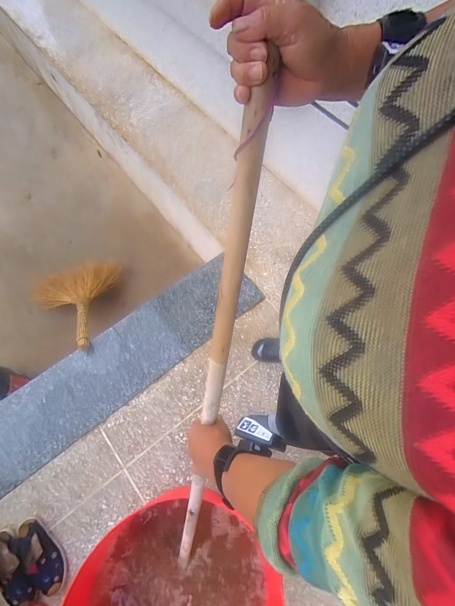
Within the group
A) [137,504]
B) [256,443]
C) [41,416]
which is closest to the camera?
[256,443]

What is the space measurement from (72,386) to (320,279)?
4.024 feet

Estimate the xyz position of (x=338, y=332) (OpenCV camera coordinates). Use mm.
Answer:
(56, 15, 147)

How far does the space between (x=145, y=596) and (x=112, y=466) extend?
409 millimetres

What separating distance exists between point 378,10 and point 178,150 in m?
1.03

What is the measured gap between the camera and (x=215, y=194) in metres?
1.49

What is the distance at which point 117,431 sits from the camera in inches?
42.44

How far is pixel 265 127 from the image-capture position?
0.28m

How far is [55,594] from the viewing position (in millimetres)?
886

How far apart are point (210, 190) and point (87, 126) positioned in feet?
4.35

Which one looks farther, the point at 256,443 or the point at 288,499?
the point at 256,443

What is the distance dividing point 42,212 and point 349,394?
2.35 m

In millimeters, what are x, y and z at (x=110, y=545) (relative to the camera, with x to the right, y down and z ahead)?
(-296, 615, 740)

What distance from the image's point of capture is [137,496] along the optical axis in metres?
1.01

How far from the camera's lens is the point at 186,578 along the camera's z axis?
728 millimetres

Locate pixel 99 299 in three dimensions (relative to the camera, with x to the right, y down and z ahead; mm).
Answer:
(-748, -20, 1706)

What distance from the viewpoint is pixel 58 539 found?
946mm

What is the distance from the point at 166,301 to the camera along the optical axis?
4.217ft

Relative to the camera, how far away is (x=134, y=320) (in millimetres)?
1235

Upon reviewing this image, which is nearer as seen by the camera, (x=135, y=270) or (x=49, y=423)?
(x=49, y=423)

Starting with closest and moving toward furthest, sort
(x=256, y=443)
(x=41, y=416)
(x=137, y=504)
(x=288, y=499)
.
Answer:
(x=288, y=499)
(x=256, y=443)
(x=137, y=504)
(x=41, y=416)

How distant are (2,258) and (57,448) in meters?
1.44

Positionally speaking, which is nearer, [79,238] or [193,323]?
[193,323]
